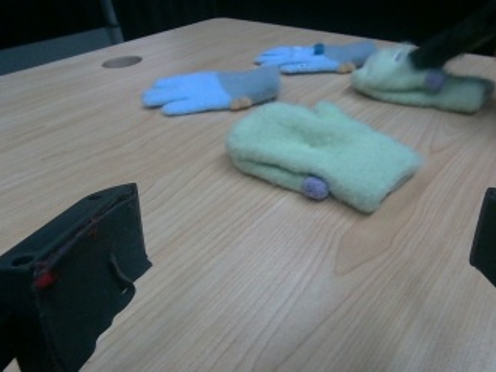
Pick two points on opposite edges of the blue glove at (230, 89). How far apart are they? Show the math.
Real size ≈ 12.8 cm
Endpoints: (142, 97), (278, 85)
Apparent size = √((278 - 142)² + (97 - 85)²) = 137 px
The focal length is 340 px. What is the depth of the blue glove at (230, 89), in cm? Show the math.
Distance from the camera = focal length · real size / apparent size = 340 · 12.8 / 137 = 31.8 cm
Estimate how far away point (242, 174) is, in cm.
22.2
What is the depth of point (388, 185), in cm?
18.2
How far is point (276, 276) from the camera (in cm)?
15.6
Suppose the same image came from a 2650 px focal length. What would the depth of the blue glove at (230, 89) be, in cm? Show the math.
Distance from the camera = focal length · real size / apparent size = 2650 · 12.8 / 137 = 247.6 cm
